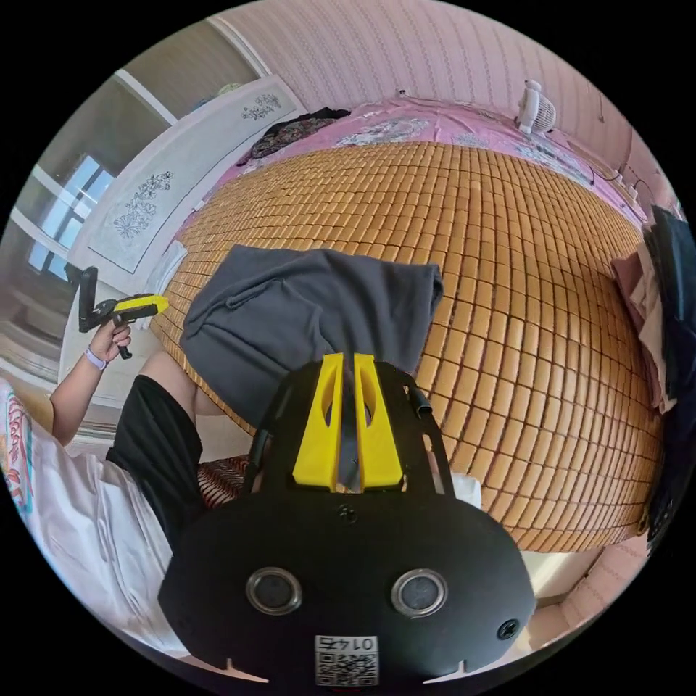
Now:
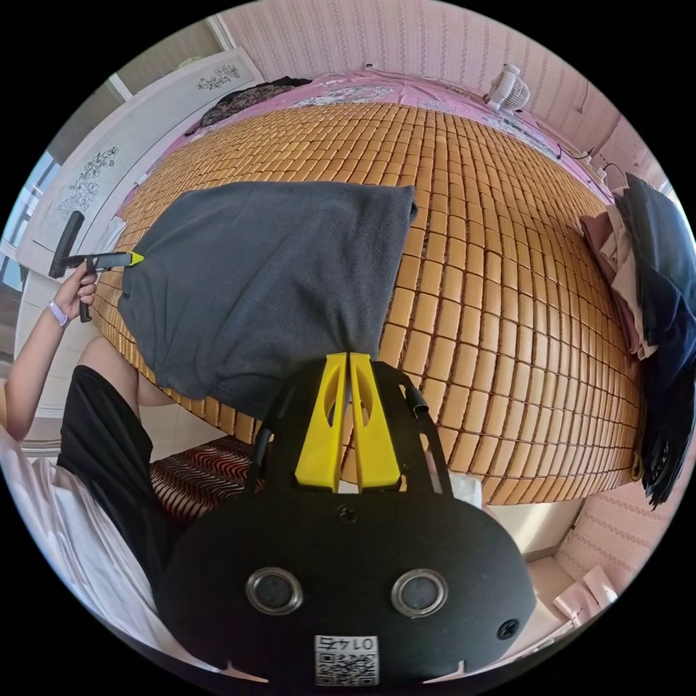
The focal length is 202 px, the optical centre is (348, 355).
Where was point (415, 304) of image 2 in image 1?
[438, 370]
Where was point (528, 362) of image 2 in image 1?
[537, 426]
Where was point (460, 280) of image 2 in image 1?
[482, 348]
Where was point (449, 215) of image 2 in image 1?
[478, 280]
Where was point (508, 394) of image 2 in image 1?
[513, 452]
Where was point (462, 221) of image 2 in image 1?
[489, 286]
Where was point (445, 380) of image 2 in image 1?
[460, 438]
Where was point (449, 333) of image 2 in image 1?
[465, 398]
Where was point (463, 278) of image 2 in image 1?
[484, 346]
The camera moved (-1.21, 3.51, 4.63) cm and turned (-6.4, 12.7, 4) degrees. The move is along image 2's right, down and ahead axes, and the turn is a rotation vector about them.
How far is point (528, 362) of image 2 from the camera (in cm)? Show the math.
In image 1: (537, 426)
Lens distortion: too large to triangulate
Depth by eye ≈ 15.9 cm
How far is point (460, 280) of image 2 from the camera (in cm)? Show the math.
In image 1: (482, 348)
Lens distortion: too large to triangulate
Depth by eye ≈ 17.7 cm
